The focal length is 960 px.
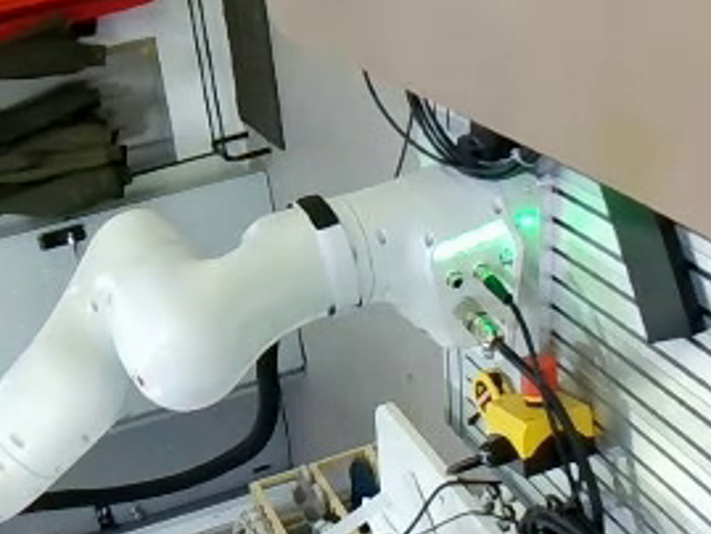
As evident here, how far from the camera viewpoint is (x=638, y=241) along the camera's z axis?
70.1cm

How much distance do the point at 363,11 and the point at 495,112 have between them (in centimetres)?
19.7

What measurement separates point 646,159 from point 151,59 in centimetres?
400.4

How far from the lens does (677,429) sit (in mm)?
750

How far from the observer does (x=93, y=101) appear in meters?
4.13

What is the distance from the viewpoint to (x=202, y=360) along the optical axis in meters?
0.81

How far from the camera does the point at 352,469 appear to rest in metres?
3.32

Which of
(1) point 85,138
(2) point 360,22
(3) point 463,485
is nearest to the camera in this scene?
(2) point 360,22

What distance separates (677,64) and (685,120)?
0.088 ft

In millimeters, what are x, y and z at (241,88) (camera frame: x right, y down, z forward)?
(-517, -827, 4359)

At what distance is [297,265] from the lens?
85.9cm

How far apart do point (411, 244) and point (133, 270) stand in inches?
10.08

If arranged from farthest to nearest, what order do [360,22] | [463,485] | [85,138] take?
[85,138] > [463,485] > [360,22]

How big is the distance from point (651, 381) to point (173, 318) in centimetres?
40.7

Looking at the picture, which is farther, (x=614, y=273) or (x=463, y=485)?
(x=463, y=485)

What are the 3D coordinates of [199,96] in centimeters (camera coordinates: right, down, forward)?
(-71.9, -79.9, 438.7)

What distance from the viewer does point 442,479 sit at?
1.09m

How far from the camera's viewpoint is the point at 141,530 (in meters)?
4.79

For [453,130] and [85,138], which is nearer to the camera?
[453,130]

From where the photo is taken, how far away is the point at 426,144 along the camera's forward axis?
0.95m

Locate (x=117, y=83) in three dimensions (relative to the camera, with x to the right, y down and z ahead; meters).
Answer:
(-1.067, -0.841, 4.205)

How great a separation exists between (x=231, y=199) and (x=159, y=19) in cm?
92.0
